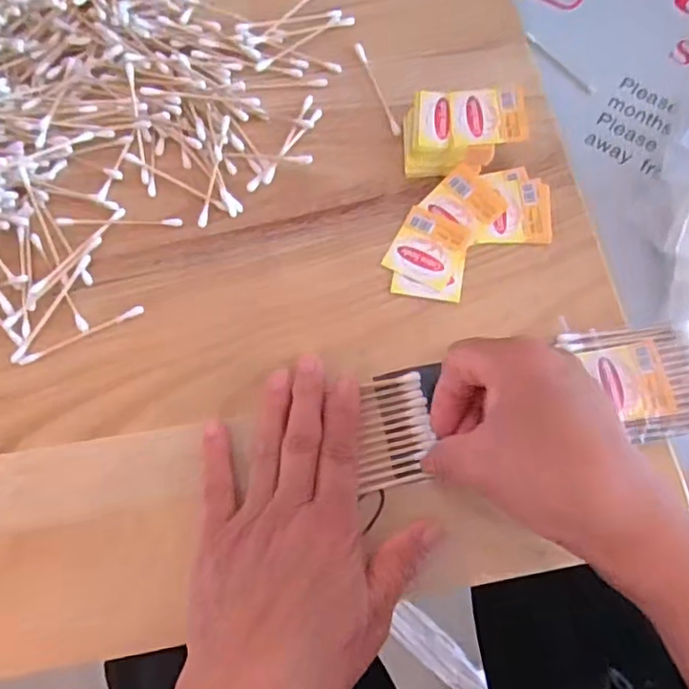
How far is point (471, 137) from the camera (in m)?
0.349
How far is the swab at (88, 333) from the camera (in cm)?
33.6
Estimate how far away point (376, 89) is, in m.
0.383
